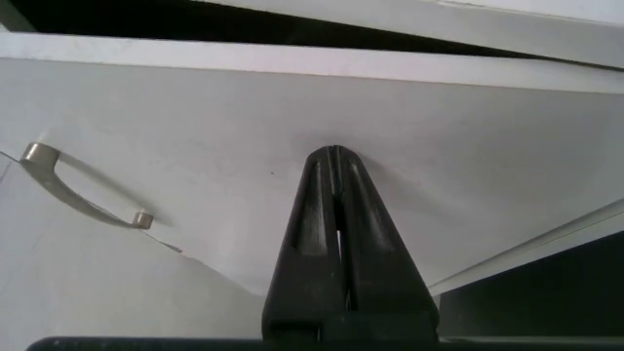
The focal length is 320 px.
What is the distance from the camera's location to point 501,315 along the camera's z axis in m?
0.549

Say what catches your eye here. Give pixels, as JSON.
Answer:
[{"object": "door panel", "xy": [195, 116]}]

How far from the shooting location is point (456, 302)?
2.418ft
